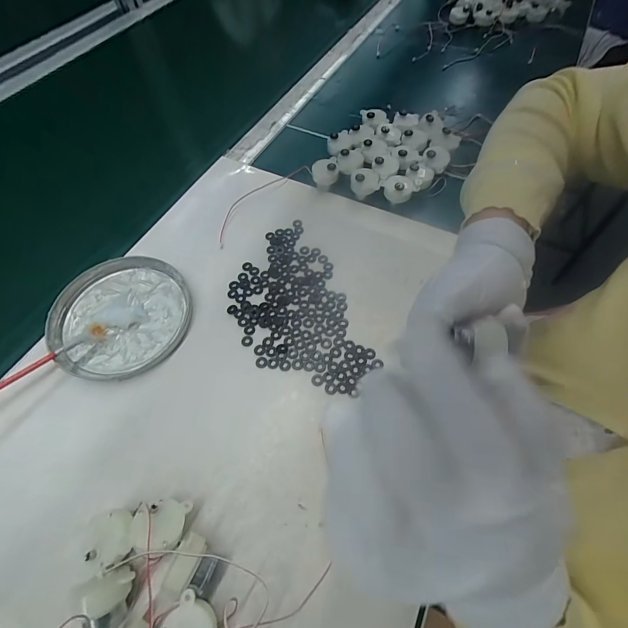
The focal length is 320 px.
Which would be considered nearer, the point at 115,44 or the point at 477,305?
the point at 477,305

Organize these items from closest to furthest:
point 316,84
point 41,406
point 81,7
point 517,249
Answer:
point 517,249
point 41,406
point 316,84
point 81,7

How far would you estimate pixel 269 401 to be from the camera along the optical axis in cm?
27.6

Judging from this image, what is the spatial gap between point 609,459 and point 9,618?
1.297ft

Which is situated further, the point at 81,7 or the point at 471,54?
the point at 81,7

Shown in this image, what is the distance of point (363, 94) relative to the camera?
0.515 metres

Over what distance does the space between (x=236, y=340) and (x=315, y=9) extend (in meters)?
0.805

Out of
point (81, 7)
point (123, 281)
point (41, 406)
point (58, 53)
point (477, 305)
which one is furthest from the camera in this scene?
point (81, 7)

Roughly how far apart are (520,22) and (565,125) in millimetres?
506

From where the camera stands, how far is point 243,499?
24.2cm

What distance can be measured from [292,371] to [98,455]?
172 millimetres

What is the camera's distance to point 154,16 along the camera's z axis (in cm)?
62.7

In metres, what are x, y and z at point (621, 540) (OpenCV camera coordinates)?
(0.162, 0.120, 0.169)

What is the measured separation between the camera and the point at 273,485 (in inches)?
9.70

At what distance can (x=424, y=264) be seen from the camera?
1.106ft

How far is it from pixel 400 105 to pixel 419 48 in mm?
119

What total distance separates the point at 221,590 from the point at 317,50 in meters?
1.037

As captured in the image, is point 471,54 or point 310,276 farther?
point 471,54

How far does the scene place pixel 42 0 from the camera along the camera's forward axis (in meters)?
0.688

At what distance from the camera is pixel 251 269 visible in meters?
0.342

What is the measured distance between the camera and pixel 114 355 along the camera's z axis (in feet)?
0.981

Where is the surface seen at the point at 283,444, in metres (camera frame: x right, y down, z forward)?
(-0.025, 0.105, 0.260)

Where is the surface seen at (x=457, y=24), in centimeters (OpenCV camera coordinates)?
(25.4, -51.3, 56.8)
